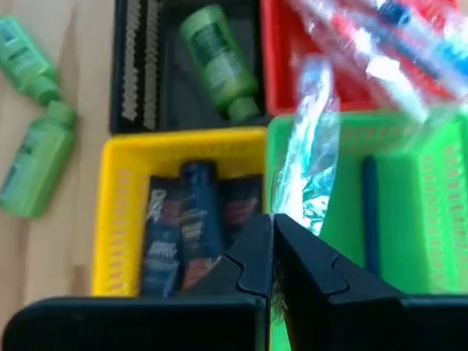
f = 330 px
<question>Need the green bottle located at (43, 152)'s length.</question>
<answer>9.8 centimeters.</answer>
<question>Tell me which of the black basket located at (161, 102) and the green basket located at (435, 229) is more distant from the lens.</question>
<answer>The black basket.</answer>
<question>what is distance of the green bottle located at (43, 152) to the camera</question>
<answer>26.5 centimeters.</answer>
